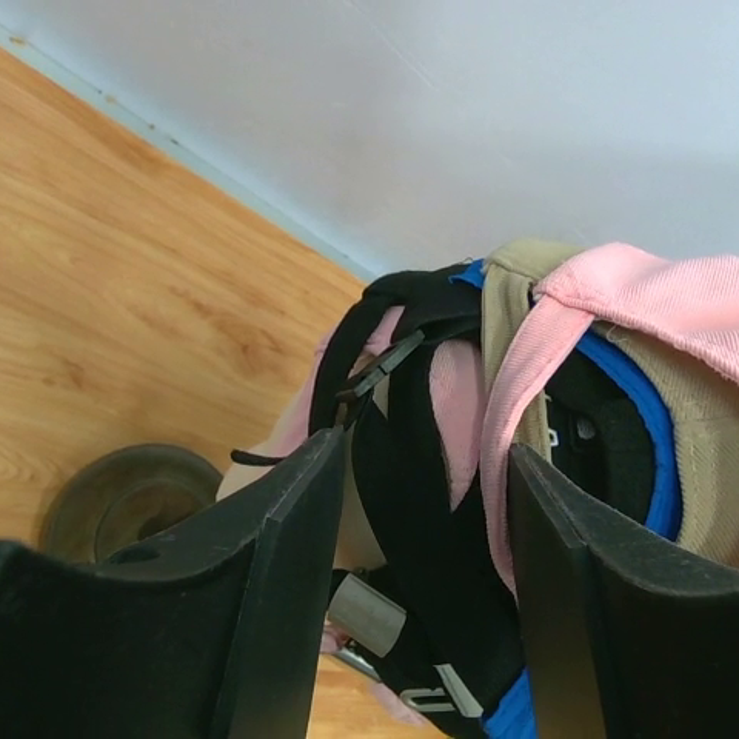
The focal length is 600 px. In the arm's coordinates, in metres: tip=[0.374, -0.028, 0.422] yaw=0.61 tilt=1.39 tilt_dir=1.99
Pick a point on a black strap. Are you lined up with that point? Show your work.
Black strap: pixel (416, 508)
Spot straight below the gripper: (367, 464)
Gap right in the image ≈ 0.010 m
Gap up in the image ≈ -0.012 m
Image right, in the arm's axes = (cos(yaw), sin(yaw)) = (cos(0.61), sin(0.61)) = (0.820, 0.573)
Image up, in the arm's axes = (-sin(yaw), cos(yaw)) = (-0.573, 0.820)
Move = gap right * image right + gap up * image up = 0.010 * (0.820, 0.573) + (-0.012) * (-0.573, 0.820) = (0.015, -0.004) m
New position = tip + move = (0.374, -0.028) + (0.015, -0.004) = (0.389, -0.032) m
Distance to move = sqrt(0.015^2 + (-0.004)^2) = 0.016 m
Lined up (within 0.02 m)? 0.016 < 0.02, so yes
